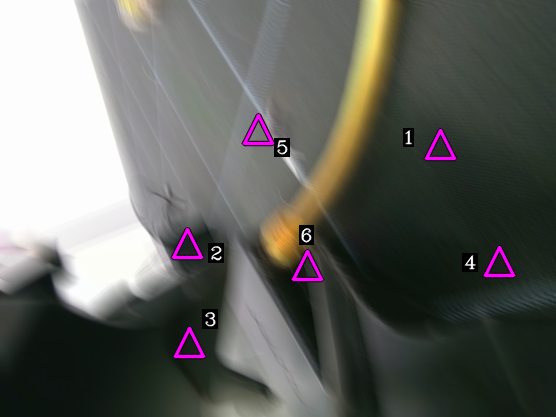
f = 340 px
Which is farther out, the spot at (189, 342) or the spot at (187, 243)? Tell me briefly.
The spot at (187, 243), by depth.
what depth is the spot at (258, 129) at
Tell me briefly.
About 0.157 m.
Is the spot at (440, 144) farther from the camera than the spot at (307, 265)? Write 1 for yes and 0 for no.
0
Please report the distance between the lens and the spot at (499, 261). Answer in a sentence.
I'd estimate 0.080 m.
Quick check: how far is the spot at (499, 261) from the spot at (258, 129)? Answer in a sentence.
It comes to 0.111 m.
